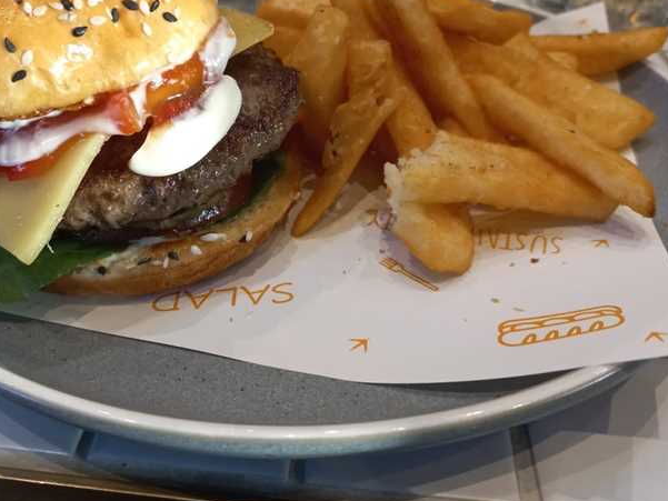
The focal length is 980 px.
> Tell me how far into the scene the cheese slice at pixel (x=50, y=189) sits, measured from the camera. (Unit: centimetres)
27.2 cm
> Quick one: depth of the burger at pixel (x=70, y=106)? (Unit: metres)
0.279 m
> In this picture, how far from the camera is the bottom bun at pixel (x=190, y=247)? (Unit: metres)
0.289 m
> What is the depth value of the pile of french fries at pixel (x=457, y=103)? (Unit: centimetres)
31.6 cm
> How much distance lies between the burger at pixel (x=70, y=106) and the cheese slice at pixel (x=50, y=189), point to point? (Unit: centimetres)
2.5 cm
